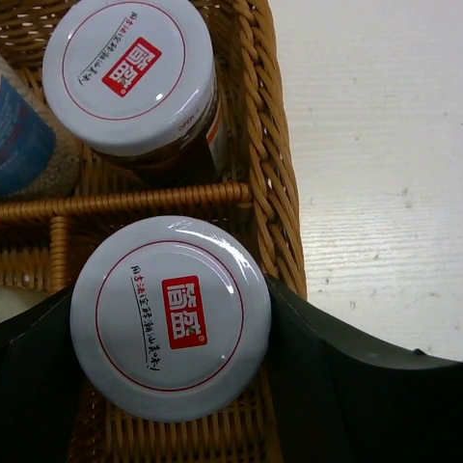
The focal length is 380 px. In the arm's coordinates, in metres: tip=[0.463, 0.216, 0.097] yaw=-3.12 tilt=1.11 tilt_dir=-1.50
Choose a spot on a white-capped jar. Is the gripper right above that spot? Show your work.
White-capped jar: at (130, 84)
Where the gripper would land: (176, 284)
Gap right in the picture ≈ -0.010 m
Gap up in the picture ≈ 0.064 m
Picture right, in the arm's axes = (cos(yaw), sin(yaw)) = (cos(-3.12), sin(-3.12)) = (-1.000, -0.022)
Picture up, in the arm's axes = (-sin(yaw), cos(yaw)) = (0.022, -1.000)
Move = gap right × picture right + gap up × picture up = -0.010 × (-1.000, -0.022) + 0.064 × (0.022, -1.000) = (0.011, -0.064) m
Target = tip + move = (0.463, 0.216) + (0.011, -0.064) = (0.474, 0.152) m
Length of the move = √(0.011² + (-0.064)²) = 0.065 m
Lined up (within 0.02 m)? 0.065 ≥ 0.02, so no
